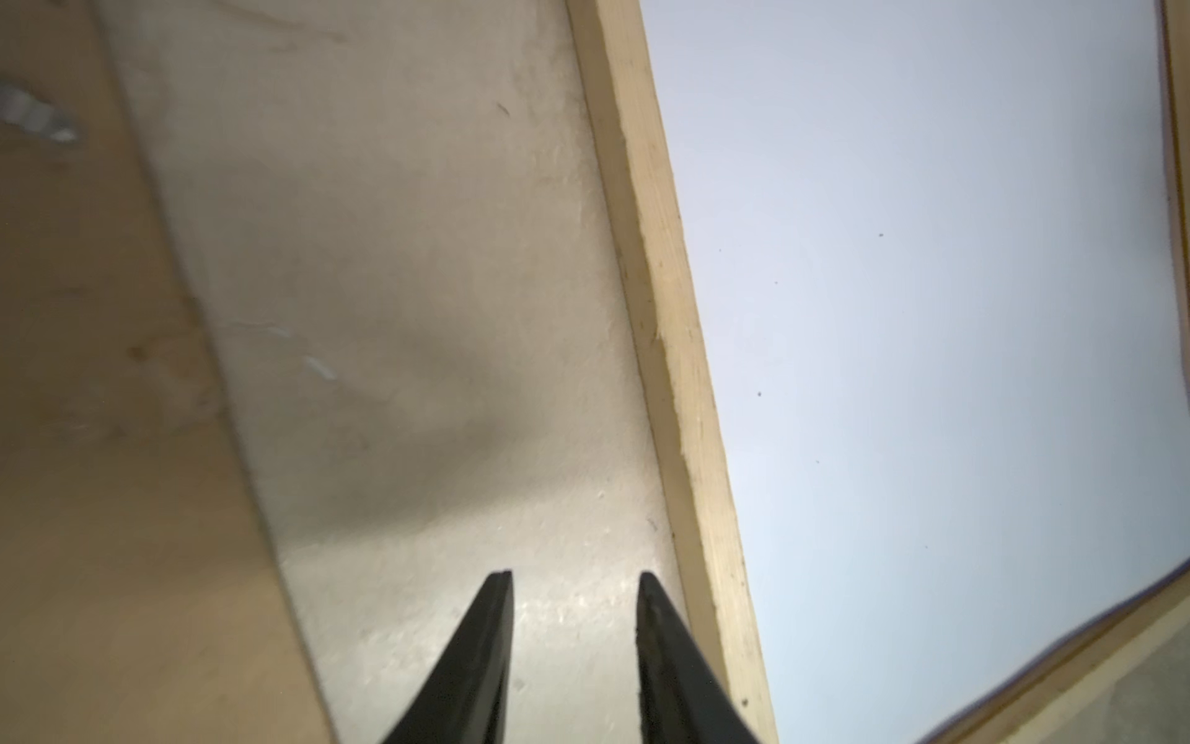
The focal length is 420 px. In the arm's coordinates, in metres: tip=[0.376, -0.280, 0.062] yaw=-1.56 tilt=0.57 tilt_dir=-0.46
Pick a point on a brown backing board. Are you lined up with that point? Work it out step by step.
Brown backing board: pixel (150, 646)
Going straight down, the gripper lands at: (530, 529)
Gap right in the image ≈ -0.100 m
Gap up in the image ≈ -0.020 m
Image right, in the arm's axes = (cos(yaw), sin(yaw)) = (cos(-1.56), sin(-1.56)) = (0.011, -1.000)
Image up, in the arm's axes = (-sin(yaw), cos(yaw)) = (1.000, 0.011)
Move = gap right * image right + gap up * image up = -0.100 * (0.011, -1.000) + (-0.020) * (1.000, 0.011) = (-0.021, 0.100) m
New position = tip + move = (0.376, -0.280) + (-0.021, 0.100) = (0.355, -0.180) m
Length of the move = sqrt((-0.021)^2 + 0.100^2) = 0.102 m
Lined up (within 0.02 m)? 0.102 >= 0.02, so no
